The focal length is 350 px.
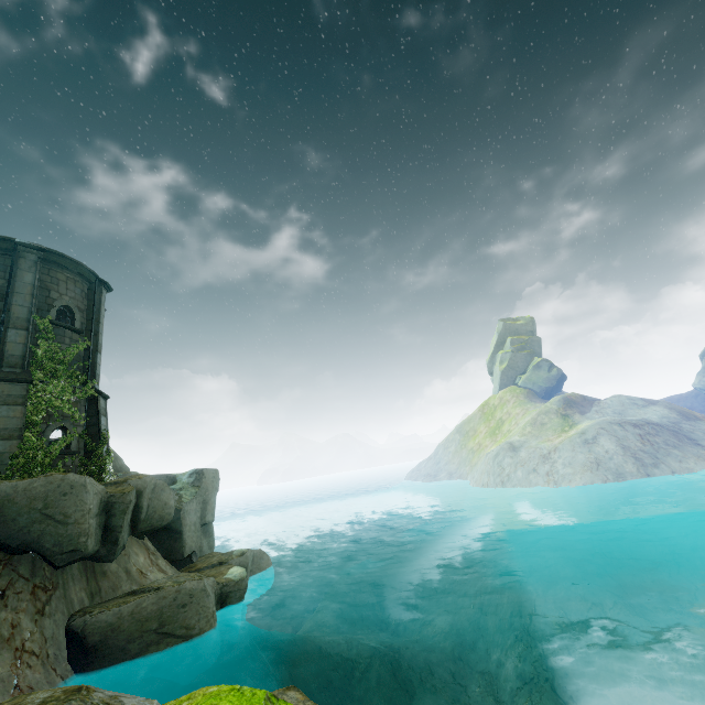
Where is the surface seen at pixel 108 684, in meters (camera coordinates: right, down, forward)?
(-6.81, 9.27, 9.84)

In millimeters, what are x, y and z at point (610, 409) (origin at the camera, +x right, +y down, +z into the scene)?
(27000, 5930, 36844)

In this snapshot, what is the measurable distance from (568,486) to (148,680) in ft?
95.0

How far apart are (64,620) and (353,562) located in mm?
35366

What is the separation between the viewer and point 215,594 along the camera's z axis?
12.6 metres

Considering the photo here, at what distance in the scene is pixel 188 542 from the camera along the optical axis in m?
17.0

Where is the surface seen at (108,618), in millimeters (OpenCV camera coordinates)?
(-6808, 7423, 9836)

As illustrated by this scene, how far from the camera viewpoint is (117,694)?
15.1 ft

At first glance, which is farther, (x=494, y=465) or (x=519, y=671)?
(x=494, y=465)

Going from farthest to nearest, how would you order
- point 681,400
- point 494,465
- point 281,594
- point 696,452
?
point 681,400 > point 281,594 > point 494,465 > point 696,452

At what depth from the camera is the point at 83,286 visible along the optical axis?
16.6 metres

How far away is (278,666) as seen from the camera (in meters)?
15.8

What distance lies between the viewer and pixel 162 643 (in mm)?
10164

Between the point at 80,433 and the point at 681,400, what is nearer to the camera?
the point at 80,433

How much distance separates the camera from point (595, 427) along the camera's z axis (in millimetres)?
31000

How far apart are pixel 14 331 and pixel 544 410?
4371 centimetres

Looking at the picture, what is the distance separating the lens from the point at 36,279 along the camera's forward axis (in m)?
14.3

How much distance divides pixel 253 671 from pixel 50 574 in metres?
7.73

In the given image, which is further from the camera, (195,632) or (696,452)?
(696,452)

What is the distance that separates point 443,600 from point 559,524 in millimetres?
9852

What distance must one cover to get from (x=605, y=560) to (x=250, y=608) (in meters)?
33.3

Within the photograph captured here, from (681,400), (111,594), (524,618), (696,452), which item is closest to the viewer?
(111,594)

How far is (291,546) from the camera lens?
52250 mm
